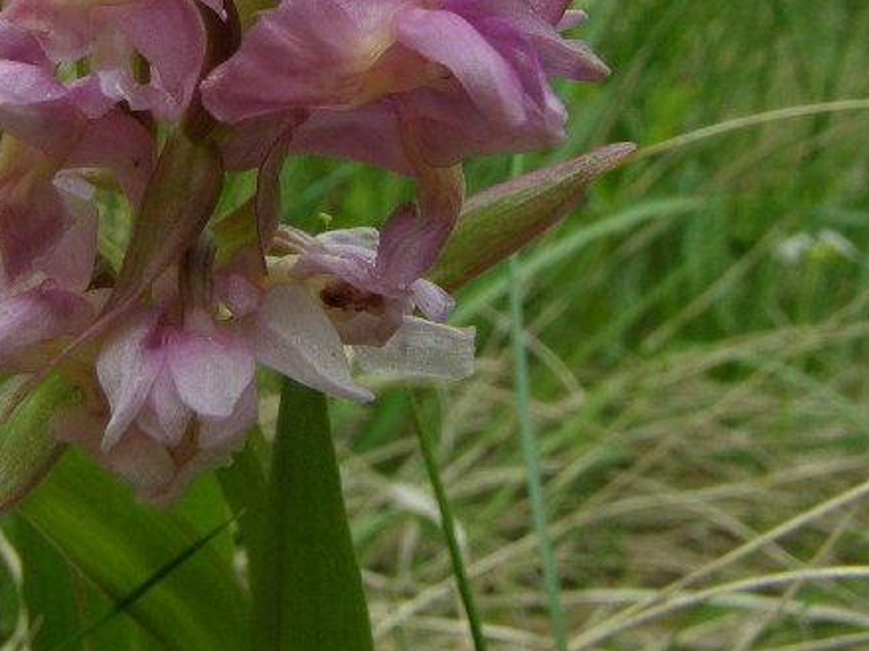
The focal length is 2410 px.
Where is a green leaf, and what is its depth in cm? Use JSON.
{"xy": [97, 509], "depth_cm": 17.7}
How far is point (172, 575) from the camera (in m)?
0.179
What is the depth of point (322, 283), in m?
0.171
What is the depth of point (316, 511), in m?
0.166
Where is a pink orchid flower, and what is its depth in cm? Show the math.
Position in the image: (401, 46)
Opposite edges: (247, 34), (599, 62)
Span in pixels = sqrt((599 - 247)^2 + (62 - 34)^2) = 353 px
True span: about 2.3 cm
Distance = focal length * true span / span in pixels = 2410 * 2.3 / 353 = 15.7 cm
